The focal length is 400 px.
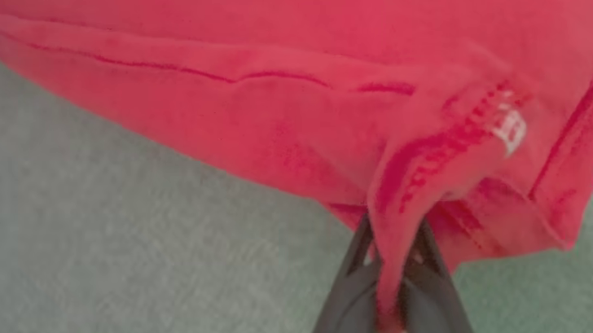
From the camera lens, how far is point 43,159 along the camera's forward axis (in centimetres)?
18.2

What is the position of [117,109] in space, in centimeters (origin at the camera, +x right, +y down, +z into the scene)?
(-6.1, -2.0, 15.4)

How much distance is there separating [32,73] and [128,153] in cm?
4.4

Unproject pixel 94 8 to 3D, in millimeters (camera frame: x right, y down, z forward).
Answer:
(-76, -60, 166)

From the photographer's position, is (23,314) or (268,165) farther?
(23,314)

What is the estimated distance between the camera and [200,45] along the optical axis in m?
0.143

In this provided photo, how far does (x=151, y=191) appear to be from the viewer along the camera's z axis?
0.543ft

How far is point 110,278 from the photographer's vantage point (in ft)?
0.544

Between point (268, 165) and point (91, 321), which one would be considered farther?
point (91, 321)

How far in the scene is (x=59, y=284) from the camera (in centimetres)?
17.3

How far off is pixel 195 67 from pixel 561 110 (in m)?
0.120

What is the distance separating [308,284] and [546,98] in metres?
0.102

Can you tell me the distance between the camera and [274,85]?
126 mm

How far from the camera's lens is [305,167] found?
12.6cm

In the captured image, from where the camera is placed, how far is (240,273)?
152 mm

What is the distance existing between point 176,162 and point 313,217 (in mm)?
57

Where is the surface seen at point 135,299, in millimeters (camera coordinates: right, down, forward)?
(-56, 48, 162)

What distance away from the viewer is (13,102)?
0.625 feet

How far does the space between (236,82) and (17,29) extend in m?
0.093

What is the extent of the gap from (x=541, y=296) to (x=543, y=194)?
0.038 metres
